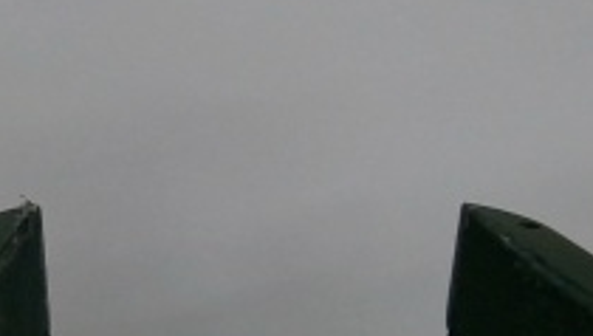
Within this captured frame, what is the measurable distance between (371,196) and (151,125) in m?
0.073

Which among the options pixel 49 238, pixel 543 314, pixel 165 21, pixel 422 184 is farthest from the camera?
pixel 165 21

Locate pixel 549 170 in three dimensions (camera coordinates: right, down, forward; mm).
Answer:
(80, 2, 217)

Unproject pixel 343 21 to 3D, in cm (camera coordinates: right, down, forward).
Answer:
(1.7, -5.6, 24.8)

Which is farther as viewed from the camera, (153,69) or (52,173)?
(153,69)

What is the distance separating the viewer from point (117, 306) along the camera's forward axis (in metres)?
0.155

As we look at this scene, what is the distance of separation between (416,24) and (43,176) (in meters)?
0.156

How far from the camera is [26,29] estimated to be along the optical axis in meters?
0.214

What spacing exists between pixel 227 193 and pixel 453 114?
88 millimetres

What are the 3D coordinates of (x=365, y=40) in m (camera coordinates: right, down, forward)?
(0.025, -0.047, 0.243)

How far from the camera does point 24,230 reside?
87 mm

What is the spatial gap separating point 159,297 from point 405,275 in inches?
2.75

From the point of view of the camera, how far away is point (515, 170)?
0.701ft

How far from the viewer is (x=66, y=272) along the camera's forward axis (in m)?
0.158

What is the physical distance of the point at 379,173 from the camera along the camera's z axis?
0.662 ft

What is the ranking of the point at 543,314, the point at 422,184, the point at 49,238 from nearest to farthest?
the point at 543,314 → the point at 49,238 → the point at 422,184

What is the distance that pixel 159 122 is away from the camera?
198 mm

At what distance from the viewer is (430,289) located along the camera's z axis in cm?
17.8

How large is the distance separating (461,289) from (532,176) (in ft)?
0.393

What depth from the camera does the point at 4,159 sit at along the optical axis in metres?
0.177

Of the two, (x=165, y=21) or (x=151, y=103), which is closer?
(x=151, y=103)

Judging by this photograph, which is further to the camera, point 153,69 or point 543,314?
point 153,69

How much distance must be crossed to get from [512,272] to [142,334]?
96 mm
